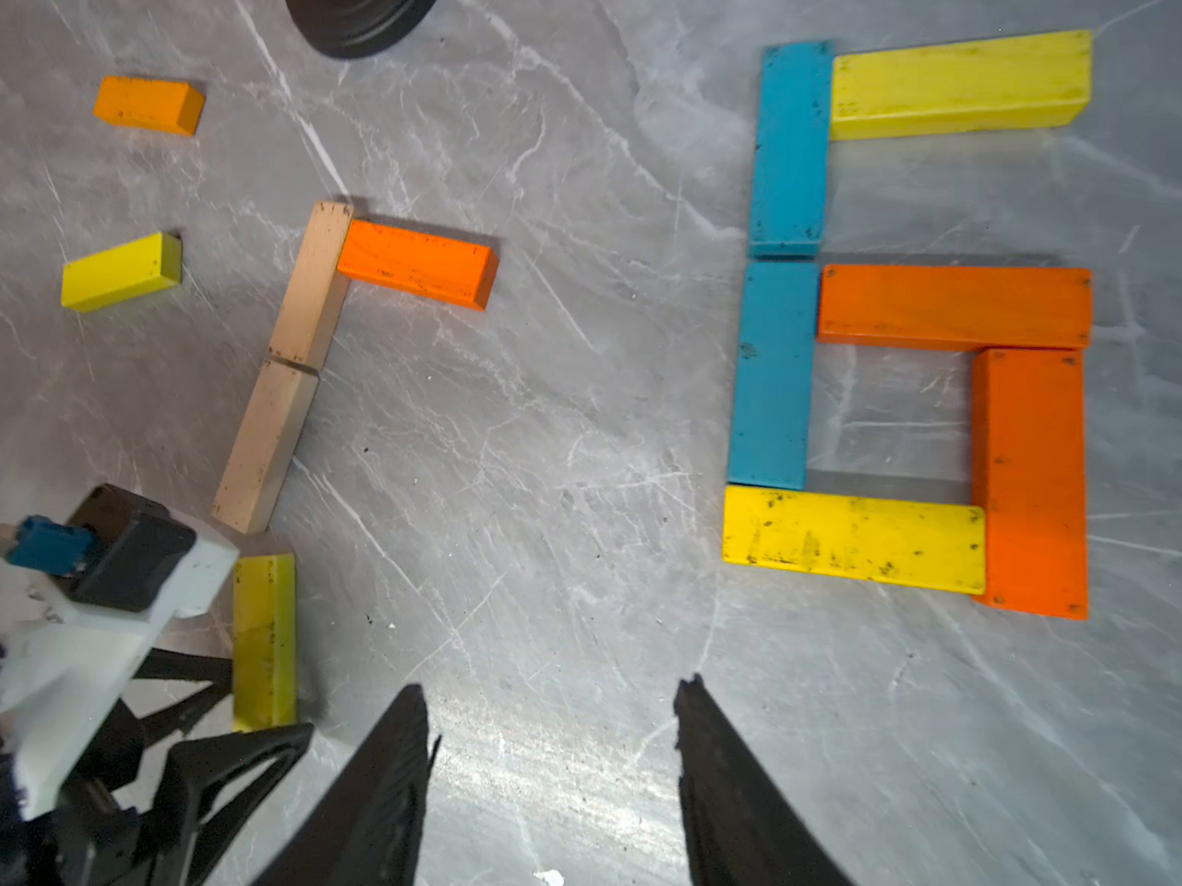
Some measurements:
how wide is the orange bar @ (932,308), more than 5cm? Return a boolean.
false
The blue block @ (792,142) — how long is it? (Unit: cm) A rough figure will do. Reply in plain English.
It's 9cm long.
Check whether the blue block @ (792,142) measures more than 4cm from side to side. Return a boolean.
false
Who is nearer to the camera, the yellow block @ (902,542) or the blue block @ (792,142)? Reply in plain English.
The nearer one is the yellow block.
